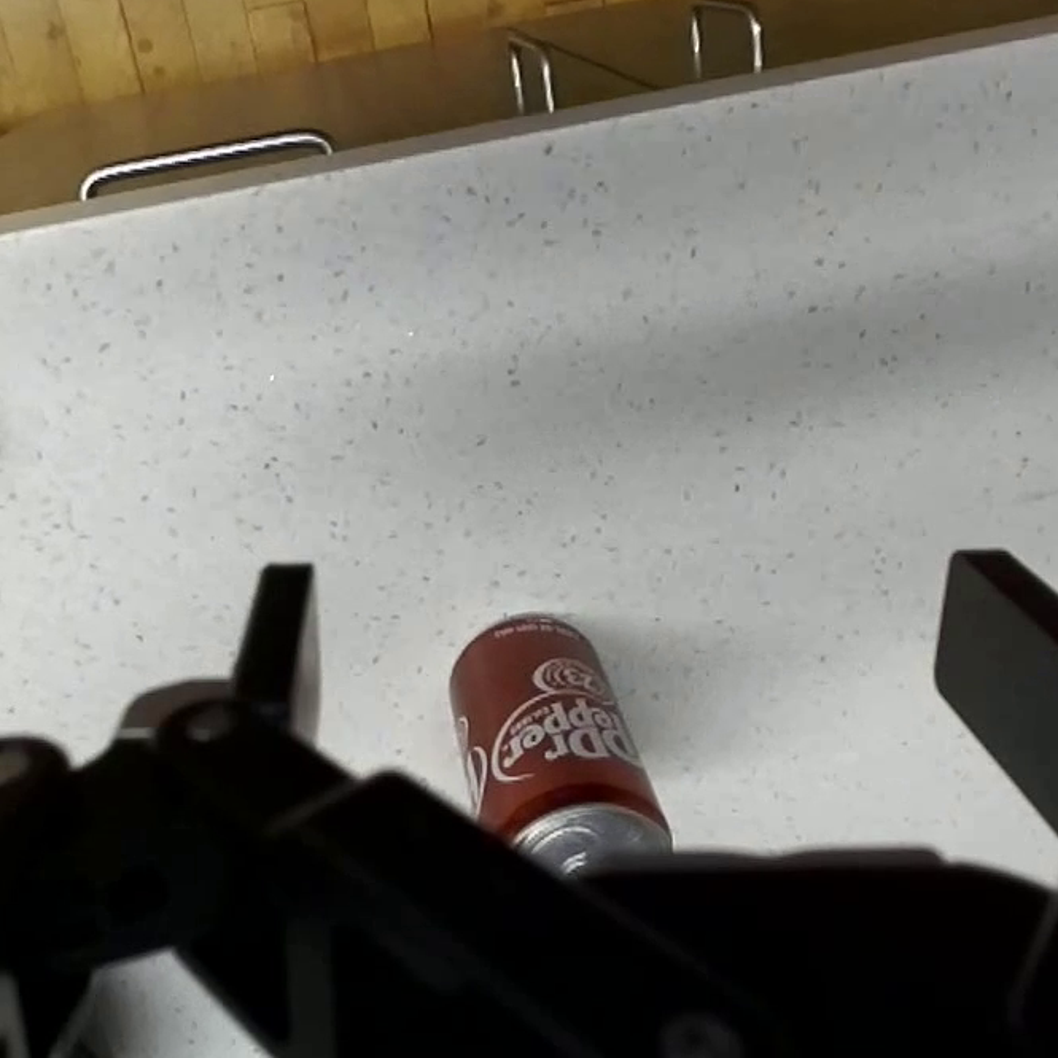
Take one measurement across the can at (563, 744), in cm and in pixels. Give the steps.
Actual span ≈ 5.4 cm
Endpoints: (469, 783), (625, 719)
Apparent span = sqrt((625 - 469)^2 + (783 - 719)^2) = 169 px
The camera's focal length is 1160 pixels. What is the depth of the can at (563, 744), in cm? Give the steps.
Distance = focal length * actual span / apparent span = 1160 * 5.4 / 169 = 37.1 cm
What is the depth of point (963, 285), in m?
0.386
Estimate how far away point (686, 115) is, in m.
0.355
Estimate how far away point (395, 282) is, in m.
0.369
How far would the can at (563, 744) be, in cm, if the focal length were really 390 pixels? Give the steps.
Distance = focal length * actual span / apparent span = 390 * 5.4 / 169 = 12.5 cm
